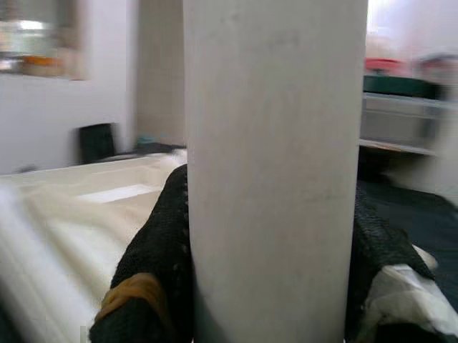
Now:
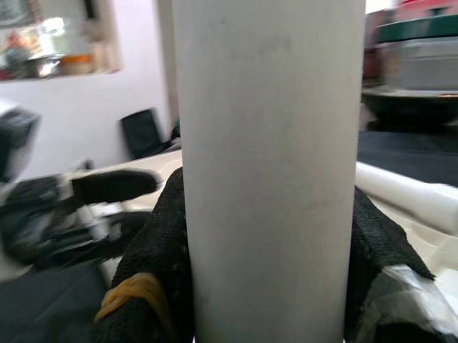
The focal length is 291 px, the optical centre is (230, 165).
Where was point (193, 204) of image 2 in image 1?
moved
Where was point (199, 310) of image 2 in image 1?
on the gripper
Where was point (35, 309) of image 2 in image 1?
out of view
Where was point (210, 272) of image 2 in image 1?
moved
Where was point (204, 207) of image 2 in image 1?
moved
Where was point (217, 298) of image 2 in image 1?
moved
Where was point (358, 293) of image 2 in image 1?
on the gripper
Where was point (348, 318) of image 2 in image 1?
on the gripper
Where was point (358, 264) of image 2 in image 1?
on the gripper
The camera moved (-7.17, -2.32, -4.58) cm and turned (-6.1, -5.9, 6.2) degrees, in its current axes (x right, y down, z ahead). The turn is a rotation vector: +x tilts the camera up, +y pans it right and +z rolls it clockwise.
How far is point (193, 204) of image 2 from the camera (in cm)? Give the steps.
In image 1: it moved, so can't triangulate
Depth ≈ 5.8 cm
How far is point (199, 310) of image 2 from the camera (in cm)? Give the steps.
In image 1: it moves with the camera, so can't triangulate
Depth ≈ 6.1 cm
